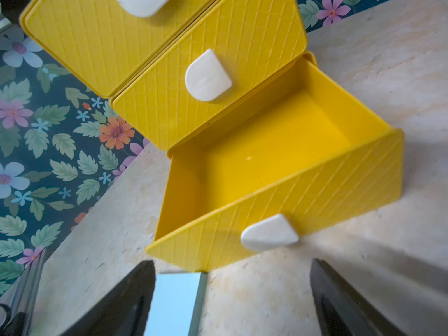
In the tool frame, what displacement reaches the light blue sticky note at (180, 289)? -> 4.5 centimetres to the left, 9.0 centimetres down, 4.5 centimetres forward.
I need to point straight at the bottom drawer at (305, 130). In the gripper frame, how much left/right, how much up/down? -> 8.8 centimetres to the right, 2.4 centimetres up.
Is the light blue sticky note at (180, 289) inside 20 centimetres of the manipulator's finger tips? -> Yes.
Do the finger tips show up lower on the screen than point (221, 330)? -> No.
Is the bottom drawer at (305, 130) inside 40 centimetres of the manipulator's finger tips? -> Yes.
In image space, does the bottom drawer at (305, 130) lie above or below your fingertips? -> Above.
